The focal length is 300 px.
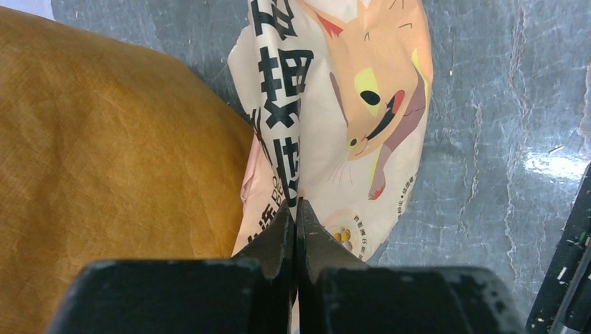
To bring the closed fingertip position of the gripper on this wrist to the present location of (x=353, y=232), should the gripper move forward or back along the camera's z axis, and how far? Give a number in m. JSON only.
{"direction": "forward", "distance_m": 0.026}

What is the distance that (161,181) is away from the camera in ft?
0.559

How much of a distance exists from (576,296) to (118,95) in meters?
0.349

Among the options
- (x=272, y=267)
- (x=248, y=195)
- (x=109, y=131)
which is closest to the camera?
(x=272, y=267)

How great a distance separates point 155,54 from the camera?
258mm

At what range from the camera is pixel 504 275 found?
252 mm

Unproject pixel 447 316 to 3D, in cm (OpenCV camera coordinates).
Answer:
(1.5, 1.5, 3.1)

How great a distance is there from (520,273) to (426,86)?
18.4 centimetres

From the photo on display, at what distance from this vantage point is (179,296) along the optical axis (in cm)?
3.2

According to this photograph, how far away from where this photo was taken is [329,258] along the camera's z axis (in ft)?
0.254

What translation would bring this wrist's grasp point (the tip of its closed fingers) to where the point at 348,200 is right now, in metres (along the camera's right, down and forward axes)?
(0.029, 0.000, 0.021)

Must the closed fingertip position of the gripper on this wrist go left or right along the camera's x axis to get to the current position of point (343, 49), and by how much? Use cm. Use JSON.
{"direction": "right", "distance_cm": 2.2}

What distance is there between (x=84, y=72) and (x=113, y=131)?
0.105 ft

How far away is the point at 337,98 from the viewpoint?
12.9 centimetres

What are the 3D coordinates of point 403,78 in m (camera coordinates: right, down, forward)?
(0.057, -0.050, 0.166)

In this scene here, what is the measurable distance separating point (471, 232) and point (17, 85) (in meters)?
0.309

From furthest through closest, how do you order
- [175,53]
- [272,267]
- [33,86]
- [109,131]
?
1. [175,53]
2. [109,131]
3. [33,86]
4. [272,267]

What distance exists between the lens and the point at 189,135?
7.62 inches

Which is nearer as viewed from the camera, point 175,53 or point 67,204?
point 67,204

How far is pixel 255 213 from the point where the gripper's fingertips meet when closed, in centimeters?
3.7

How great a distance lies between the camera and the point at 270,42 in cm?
10.0

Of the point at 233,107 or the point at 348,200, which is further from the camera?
the point at 233,107

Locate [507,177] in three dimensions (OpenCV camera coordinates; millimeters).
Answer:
(161, 7, 232)

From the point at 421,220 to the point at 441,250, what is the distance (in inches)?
1.31

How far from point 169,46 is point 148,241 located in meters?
0.303

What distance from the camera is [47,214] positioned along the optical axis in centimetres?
12.5

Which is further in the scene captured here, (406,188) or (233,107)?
(233,107)
